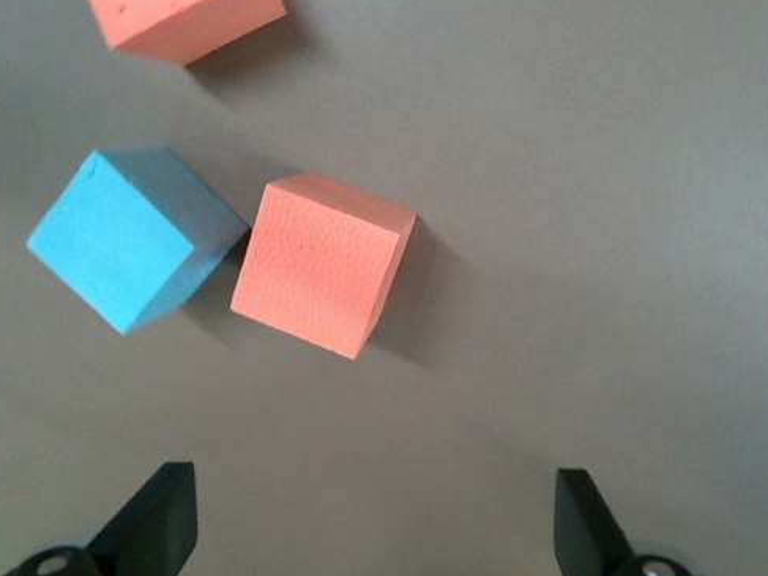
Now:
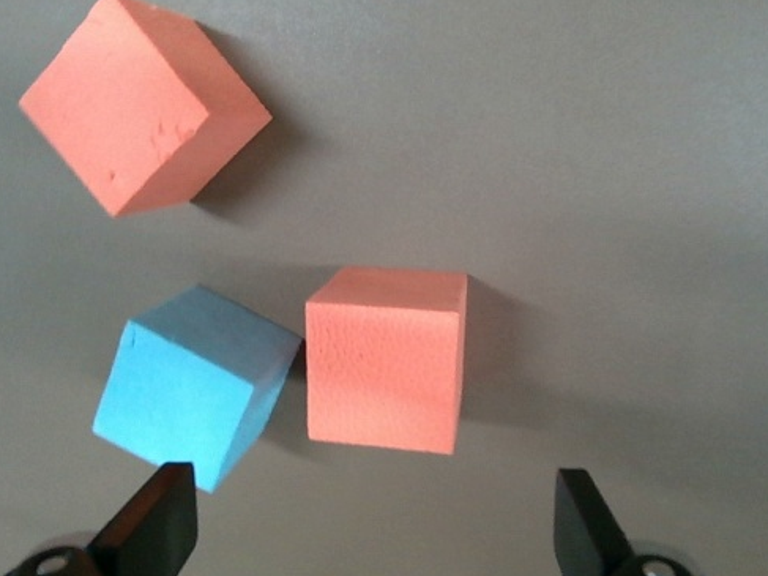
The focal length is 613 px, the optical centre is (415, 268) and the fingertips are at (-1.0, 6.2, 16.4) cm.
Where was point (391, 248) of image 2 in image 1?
[357, 169]
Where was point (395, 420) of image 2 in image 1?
[312, 314]
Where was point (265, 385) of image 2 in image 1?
[204, 253]
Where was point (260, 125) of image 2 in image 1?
[274, 16]
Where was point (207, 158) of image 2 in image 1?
[217, 27]
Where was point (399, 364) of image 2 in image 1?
[333, 265]
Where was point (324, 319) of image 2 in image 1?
[278, 203]
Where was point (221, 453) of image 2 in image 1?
[142, 302]
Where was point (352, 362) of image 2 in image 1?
[291, 250]
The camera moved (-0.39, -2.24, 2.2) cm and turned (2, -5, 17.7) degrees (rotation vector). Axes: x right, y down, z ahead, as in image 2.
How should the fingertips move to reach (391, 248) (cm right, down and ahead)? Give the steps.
Match in image 1: (357, 169)
Lens distortion: small
Without the rotation = (357, 169) rotated by (-2, 5, -17.7) degrees = (386, 205)
Disparity in y = 205 − 248 = -43 px
Pixels from centre = 205 − 268 = -63 px
Depth = (focal length × move down − pixels from centre × move ahead) ÷ disparity = (613 × (-2.24) − (-63) × 2.2) ÷ (-43) = (-1373.12 − (-138.6)) ÷ (-43) = -1234.52 ÷ (-43) = 28.7 cm
Right of the camera = (x − centre x) × depth ÷ focal length = (391 − 415) × 28.7 ÷ 613 = -1.1 cm
Down from the camera = (y − centre y) × depth ÷ focal length = (248 − 268) × 28.7 ÷ 613 = -0.9 cm
From the fingertips = (right, down, depth) − fingertips = (-1.1, -0.9, 28.7) − (-1.0, 6.2, 16.4) = (-0.1, -7.1, 12.3) cm
Between the fingers? no
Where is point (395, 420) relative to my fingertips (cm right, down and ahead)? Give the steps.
Match in image 1: (312, 314)
Lens distortion: small
Without the rotation = (312, 314) rotated by (-2, 5, -17.7) degrees = (387, 356)
Disparity in y = 356 − 420 = -64 px
Pixels from centre = 356 − 268 = 88 px
Depth = (focal length × move down − pixels from centre × move ahead) ÷ disparity = (613 × (-2.24) − 88 × 2.2) ÷ (-64) = (-1373.12 − 193.6) ÷ (-64) = -1566.72 ÷ (-64) = 24.5 cm
Right of the camera = (x − centre x) × depth ÷ focal length = (395 − 415) × 24.5 ÷ 613 = -0.8 cm
Down from the camera = (y − centre y) × depth ÷ focal length = (420 − 268) × 24.5 ÷ 613 = 6.1 cm
From the fingertips = (right, down, depth) − fingertips = (-0.8, 6.1, 24.5) − (-1.0, 6.2, 16.4) = (0.2, -0.1, 8.1) cm
Between the fingers? no
